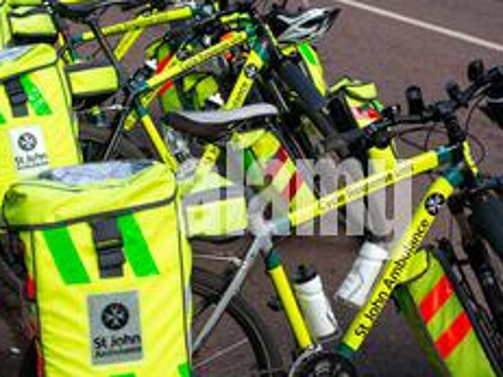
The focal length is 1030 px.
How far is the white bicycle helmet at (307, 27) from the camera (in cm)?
519.7
